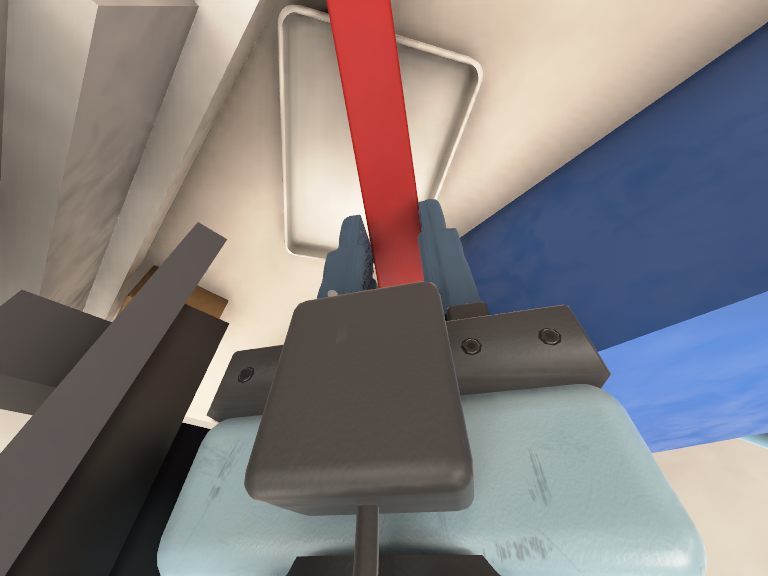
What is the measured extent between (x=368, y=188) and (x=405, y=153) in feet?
0.085

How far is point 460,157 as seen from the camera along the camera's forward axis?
0.721ft

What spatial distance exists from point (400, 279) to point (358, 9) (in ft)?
0.430

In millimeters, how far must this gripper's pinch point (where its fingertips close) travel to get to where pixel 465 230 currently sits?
136

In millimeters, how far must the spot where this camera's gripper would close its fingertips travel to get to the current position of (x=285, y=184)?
110

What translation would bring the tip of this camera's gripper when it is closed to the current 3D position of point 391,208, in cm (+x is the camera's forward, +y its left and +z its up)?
(-0.3, 0.2, 1.1)

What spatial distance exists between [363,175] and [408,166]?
0.024 metres

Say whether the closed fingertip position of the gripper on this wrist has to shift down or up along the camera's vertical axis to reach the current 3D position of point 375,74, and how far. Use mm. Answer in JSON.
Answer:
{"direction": "up", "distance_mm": 72}

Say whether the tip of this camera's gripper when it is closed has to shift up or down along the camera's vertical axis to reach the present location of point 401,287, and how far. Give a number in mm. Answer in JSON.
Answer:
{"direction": "down", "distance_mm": 32}

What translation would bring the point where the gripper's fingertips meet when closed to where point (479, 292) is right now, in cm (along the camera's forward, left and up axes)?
(6.5, -7.0, -3.6)

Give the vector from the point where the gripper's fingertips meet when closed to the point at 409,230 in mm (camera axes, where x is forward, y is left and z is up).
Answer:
(-1, -8, -1)

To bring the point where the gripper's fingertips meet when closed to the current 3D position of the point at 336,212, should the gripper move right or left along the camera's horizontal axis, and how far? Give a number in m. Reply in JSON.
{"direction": "left", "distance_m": 0.048}

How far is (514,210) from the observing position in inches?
9.38

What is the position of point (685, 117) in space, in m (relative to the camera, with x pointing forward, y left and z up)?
(0.173, -0.186, 0.105)

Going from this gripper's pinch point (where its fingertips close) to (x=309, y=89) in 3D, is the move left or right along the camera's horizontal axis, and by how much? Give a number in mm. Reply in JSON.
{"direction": "left", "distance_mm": 55}

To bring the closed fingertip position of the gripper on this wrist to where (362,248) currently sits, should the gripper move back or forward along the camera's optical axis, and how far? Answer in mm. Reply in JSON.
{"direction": "back", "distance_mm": 27}

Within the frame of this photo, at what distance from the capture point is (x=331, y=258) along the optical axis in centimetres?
12.4

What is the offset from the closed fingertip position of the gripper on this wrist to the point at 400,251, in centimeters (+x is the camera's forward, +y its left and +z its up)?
(0.2, -0.4, -1.2)

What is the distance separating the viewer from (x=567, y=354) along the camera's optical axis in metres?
0.061

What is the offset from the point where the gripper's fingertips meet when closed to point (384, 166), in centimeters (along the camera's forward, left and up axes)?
(-0.8, 0.5, 3.2)
